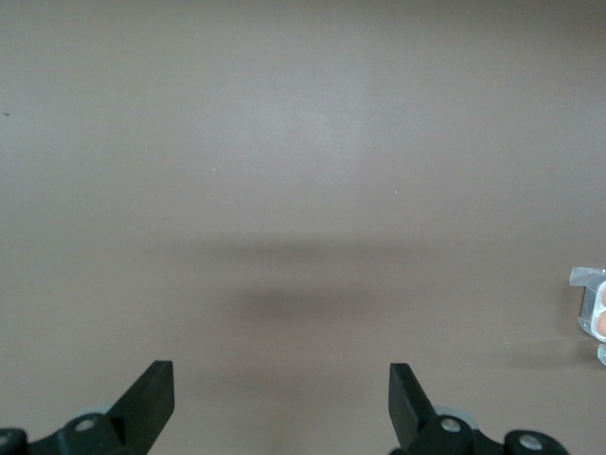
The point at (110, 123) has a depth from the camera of 53.6 cm.
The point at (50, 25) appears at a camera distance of 51.3 cm.
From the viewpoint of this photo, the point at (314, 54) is 52.0 cm away.
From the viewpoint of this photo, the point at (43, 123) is 53.6 cm away.
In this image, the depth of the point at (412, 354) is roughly 59.6 cm.
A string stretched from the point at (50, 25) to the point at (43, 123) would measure 13.6 cm.
